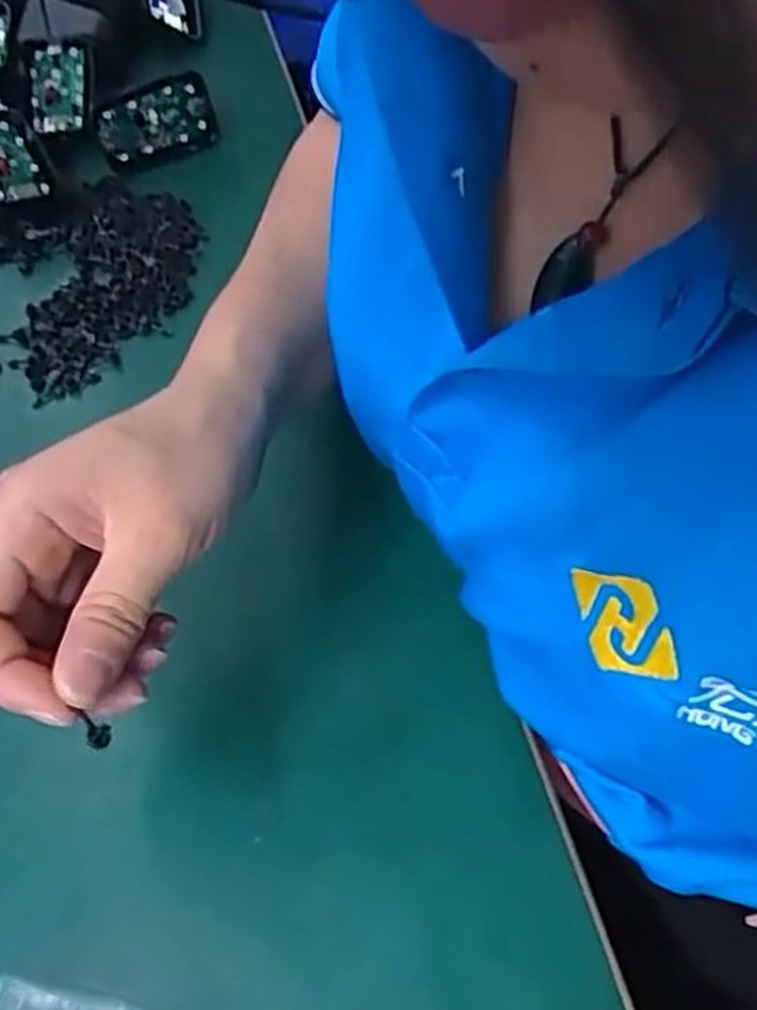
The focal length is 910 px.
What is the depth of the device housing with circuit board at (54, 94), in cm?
55.2
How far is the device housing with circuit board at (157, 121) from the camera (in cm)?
53.6
